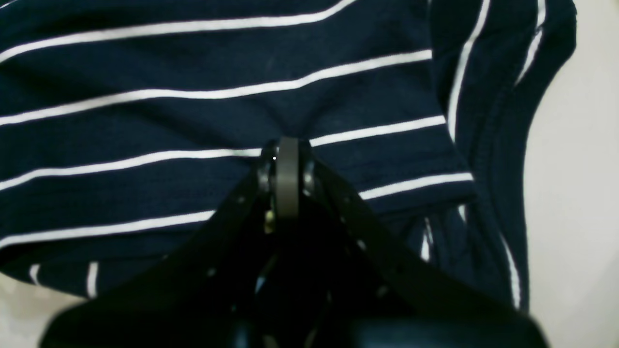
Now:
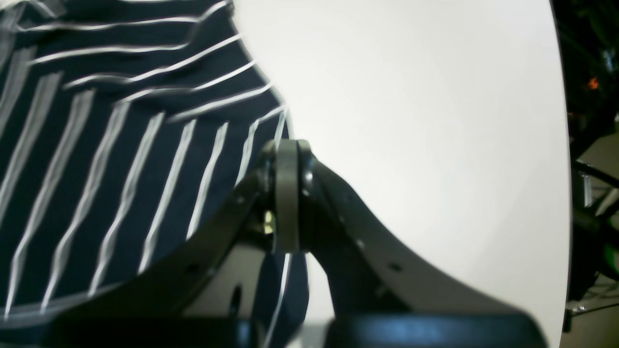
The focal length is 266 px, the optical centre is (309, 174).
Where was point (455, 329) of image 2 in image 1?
on the gripper
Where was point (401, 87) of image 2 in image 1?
out of view
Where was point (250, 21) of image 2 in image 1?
out of view
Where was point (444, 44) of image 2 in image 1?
out of view
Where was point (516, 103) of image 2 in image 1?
out of view
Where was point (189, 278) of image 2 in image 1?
on the gripper
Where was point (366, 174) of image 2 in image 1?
out of view
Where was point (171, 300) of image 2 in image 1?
on the gripper
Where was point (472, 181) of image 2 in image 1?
out of view
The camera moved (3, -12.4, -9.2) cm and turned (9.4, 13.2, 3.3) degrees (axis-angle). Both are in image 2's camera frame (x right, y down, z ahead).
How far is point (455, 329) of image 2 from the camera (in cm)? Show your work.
Same point in image 1: it moves with the camera, so can't triangulate
Estimated depth: about 3.6 cm
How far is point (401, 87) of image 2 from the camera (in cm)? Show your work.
Same point in image 1: out of view, so can't triangulate
Estimated depth: about 26.2 cm
